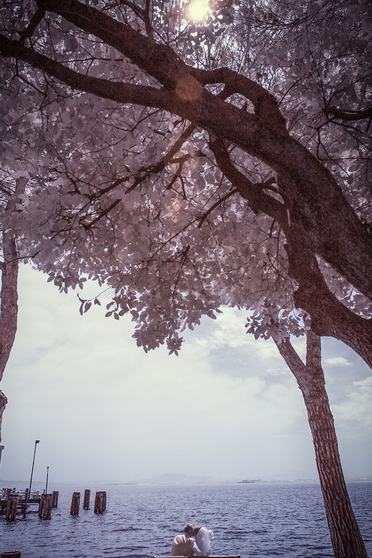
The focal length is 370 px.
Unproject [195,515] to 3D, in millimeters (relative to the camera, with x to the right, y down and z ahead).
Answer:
(1447, 37089, 56362)

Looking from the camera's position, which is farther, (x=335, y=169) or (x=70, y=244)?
(x=335, y=169)

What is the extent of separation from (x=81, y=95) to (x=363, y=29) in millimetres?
3515

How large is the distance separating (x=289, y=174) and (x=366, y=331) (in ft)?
5.44

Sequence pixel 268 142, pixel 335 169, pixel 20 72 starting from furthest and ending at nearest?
1. pixel 335 169
2. pixel 20 72
3. pixel 268 142

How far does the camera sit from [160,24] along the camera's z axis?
5568 mm

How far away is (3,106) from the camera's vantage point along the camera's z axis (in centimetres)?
470

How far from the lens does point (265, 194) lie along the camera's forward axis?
4.77 metres

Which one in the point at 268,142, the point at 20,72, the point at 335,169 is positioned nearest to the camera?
the point at 268,142

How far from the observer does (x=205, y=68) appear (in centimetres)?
610

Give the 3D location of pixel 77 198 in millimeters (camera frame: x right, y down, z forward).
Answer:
(-1567, -1160, 5288)

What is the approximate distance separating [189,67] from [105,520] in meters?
52.4

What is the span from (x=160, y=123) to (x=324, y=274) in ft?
15.4

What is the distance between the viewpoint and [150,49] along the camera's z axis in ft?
11.8

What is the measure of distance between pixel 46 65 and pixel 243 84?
6.59 ft

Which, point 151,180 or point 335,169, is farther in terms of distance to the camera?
point 335,169

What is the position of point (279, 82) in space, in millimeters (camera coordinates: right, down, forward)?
(1718, -3624, 7017)

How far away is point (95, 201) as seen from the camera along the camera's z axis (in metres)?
5.83

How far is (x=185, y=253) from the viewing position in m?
6.89

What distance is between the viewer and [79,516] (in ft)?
147

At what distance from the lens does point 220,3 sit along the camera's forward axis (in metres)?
6.02

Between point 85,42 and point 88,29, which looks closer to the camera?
point 88,29

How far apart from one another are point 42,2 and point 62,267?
3795mm
